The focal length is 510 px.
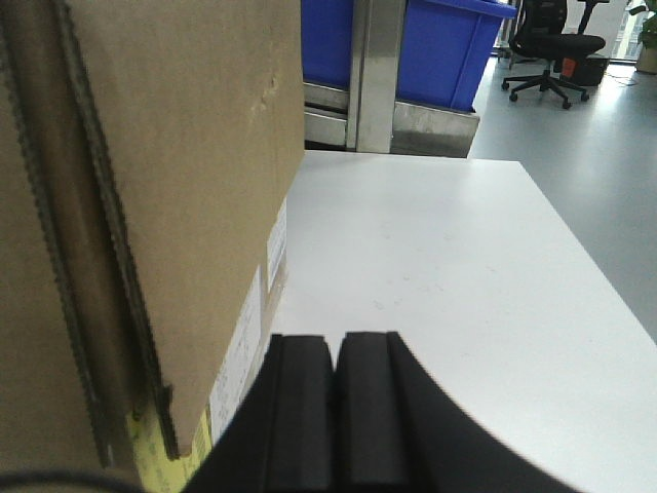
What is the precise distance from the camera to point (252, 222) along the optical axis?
0.780ft

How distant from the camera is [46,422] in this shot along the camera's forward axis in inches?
5.18

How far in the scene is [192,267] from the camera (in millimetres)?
159

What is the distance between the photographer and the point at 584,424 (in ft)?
1.069

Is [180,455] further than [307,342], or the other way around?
[180,455]

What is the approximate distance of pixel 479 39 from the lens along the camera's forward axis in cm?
70.9

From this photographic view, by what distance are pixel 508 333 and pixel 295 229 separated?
0.230m

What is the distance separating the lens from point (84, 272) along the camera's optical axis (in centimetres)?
10.8

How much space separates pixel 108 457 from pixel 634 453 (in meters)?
0.306

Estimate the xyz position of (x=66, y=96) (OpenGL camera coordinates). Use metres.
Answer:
(-0.048, 0.024, -0.095)

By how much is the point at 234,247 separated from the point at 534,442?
22.8 cm

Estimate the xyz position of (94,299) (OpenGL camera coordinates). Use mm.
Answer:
(-51, -16, -111)

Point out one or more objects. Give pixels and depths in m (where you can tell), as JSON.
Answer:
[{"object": "office chair", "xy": [549, 51]}, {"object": "box", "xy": [175, 175], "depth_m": 0.139}]

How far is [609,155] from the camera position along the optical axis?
2.751 metres

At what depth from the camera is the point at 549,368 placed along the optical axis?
36.7 centimetres

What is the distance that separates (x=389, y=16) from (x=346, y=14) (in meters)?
0.070

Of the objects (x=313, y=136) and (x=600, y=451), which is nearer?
(x=600, y=451)

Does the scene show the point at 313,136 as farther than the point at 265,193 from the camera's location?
Yes
